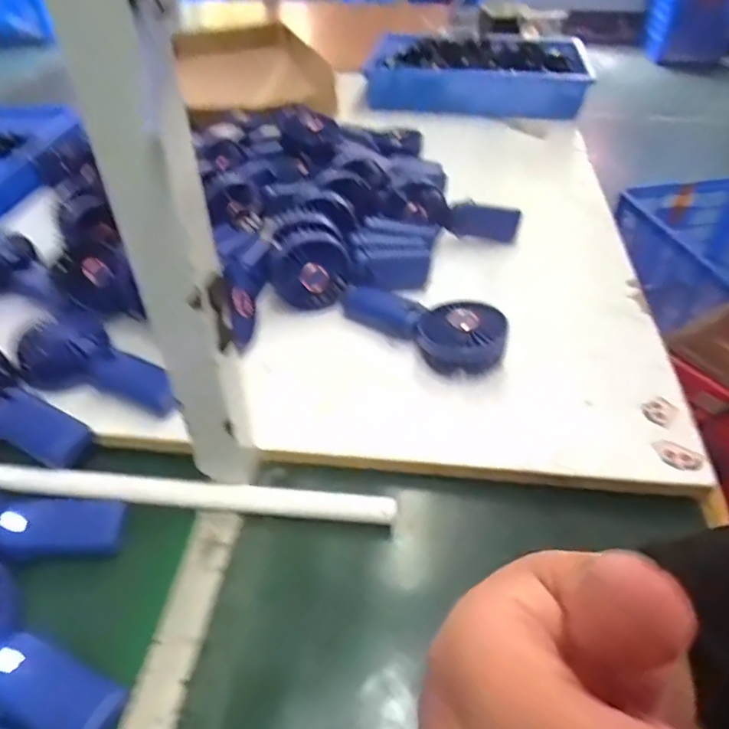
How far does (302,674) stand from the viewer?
388mm

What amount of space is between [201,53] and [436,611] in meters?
1.392

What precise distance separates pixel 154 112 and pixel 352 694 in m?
0.364

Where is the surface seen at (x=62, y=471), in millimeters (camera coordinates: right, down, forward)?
(-252, 89, 484)

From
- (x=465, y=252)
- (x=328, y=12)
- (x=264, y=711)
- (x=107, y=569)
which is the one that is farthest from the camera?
(x=328, y=12)

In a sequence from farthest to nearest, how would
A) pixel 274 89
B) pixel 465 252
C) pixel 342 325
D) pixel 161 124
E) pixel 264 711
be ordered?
pixel 274 89 > pixel 465 252 > pixel 342 325 > pixel 264 711 > pixel 161 124

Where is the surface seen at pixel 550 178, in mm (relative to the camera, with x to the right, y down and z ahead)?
(314, -313, 976)

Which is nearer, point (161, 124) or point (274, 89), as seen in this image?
point (161, 124)

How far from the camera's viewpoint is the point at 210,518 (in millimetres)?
485

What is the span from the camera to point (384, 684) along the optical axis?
0.382 m

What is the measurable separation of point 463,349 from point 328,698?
30.6 centimetres

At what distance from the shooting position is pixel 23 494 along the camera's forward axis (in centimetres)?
47.6

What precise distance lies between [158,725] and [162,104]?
1.217 feet

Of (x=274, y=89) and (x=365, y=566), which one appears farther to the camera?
(x=274, y=89)

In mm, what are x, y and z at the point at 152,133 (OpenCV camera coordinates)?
(-104, -113, 283)

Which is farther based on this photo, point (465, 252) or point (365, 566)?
point (465, 252)

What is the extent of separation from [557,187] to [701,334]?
36.7 cm

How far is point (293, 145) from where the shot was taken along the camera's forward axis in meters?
0.836

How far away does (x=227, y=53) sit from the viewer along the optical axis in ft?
4.438

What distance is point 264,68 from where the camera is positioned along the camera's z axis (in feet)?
4.225

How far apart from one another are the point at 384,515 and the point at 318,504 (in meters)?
0.054

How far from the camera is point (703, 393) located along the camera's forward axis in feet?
3.165

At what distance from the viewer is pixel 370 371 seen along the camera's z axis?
590 millimetres
